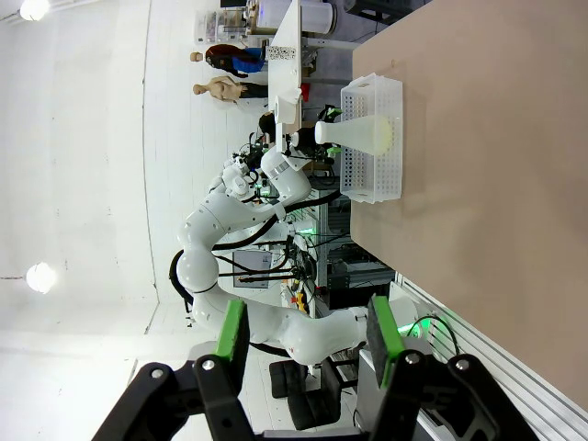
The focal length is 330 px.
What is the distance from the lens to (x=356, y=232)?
3.239 ft

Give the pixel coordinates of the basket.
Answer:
(372,183)

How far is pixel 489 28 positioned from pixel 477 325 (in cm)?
48.4

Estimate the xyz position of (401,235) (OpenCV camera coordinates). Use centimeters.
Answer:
(24.1, 2.1, 73.1)

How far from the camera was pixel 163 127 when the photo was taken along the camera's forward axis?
155.79 inches

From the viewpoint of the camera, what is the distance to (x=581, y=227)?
29.4 centimetres

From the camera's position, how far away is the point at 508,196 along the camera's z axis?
41.8 cm

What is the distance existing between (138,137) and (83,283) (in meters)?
2.22

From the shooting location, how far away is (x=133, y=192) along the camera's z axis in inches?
158.65

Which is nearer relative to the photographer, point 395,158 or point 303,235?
point 395,158

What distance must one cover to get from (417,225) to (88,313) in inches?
181.27

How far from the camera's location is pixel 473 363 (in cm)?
10.1

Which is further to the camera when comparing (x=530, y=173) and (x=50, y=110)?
(x=50, y=110)

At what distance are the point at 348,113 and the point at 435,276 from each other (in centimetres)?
49.1

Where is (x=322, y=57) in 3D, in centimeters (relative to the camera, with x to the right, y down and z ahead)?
(32.1, -199.5, 359.5)

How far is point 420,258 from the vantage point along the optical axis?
25.95 inches

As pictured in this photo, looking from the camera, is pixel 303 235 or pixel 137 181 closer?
pixel 303 235

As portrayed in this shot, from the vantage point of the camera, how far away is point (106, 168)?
3.86m
